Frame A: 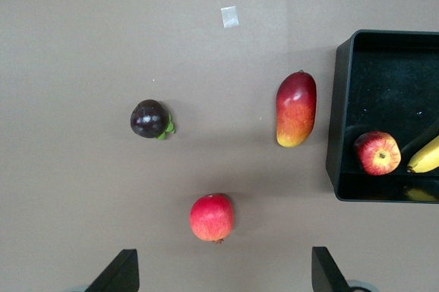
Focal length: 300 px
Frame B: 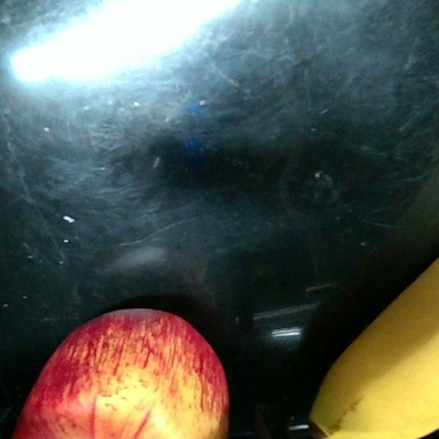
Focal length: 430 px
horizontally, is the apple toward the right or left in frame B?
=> Left.
